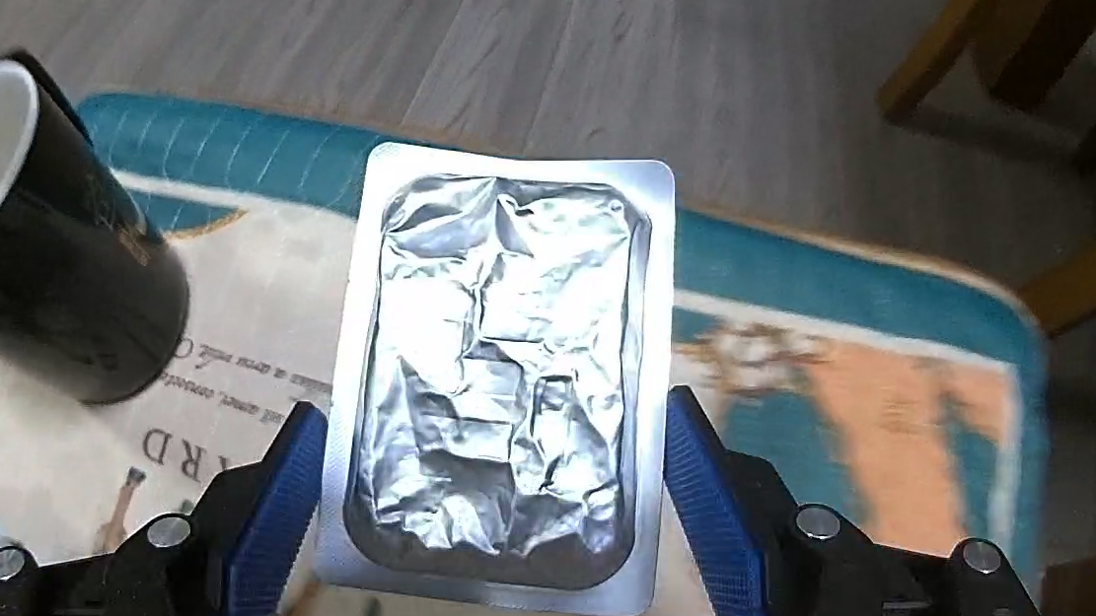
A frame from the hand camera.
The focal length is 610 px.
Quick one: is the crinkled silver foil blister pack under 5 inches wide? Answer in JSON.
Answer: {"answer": true}
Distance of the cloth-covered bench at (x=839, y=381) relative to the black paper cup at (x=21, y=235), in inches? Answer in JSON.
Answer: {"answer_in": 10.8}
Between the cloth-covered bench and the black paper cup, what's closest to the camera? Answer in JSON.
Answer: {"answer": "black paper cup"}
